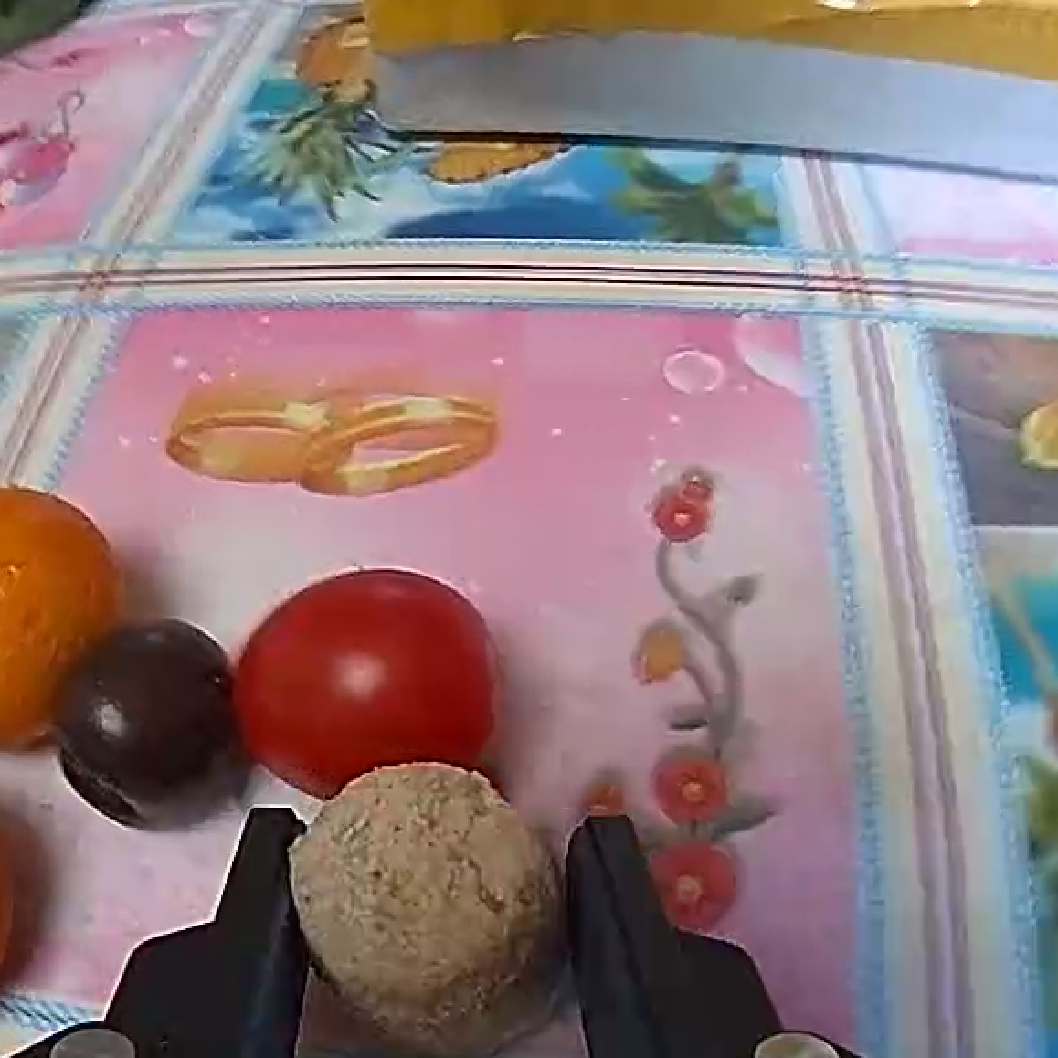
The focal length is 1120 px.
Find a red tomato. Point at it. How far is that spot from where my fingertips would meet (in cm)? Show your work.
Where the fingertips would meet: pixel (436, 858), depth ≈ 12.9 cm
Red tomato: pixel (368, 684), depth ≈ 12.3 cm
Ahead = object depth - fingertip depth = 12.3 - 12.9 = -0.6 cm
Right of the fingertips ≈ -0.8 cm
Down from the fingertips ≈ -2.2 cm
Straight-line distance = sqrt(ahead^2 + right^2 + down^2) = sqrt((-0.6)^2 + (-0.8)^2 + (-2.2)^2) = 2.4 cm
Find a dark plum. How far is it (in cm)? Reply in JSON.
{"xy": [148, 720], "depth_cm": 12.7}
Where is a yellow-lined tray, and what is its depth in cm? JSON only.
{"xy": [921, 95], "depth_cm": 20.1}
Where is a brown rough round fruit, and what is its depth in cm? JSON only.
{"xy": [428, 903], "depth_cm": 10.2}
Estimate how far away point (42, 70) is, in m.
0.295
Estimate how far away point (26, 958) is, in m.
0.130
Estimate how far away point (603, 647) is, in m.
0.151
